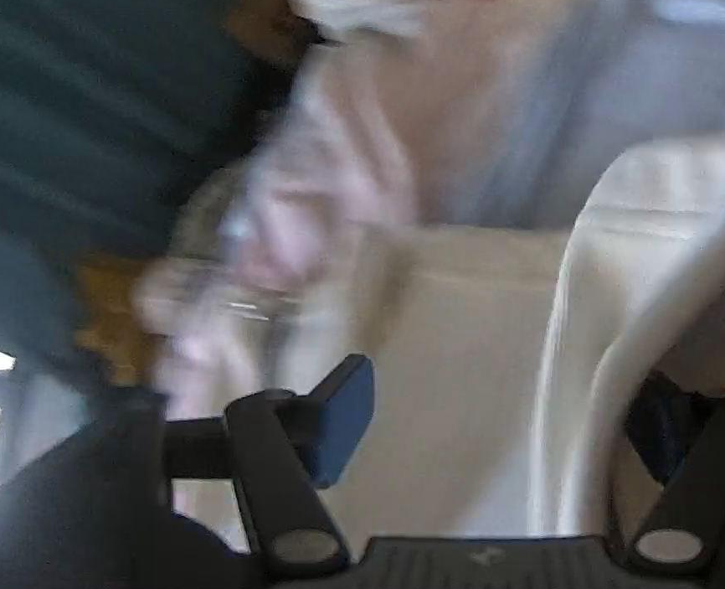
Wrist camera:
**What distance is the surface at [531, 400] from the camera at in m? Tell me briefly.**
0.2 m from the camera.

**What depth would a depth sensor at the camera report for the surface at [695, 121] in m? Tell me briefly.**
Around 0.2 m.

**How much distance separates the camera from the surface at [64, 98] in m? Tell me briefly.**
About 1.4 m.

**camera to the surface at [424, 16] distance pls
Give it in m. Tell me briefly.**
Roughly 0.4 m.

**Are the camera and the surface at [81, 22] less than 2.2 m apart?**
Yes

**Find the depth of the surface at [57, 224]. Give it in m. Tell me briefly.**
About 1.4 m.

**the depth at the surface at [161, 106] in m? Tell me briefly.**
Roughly 1.5 m.

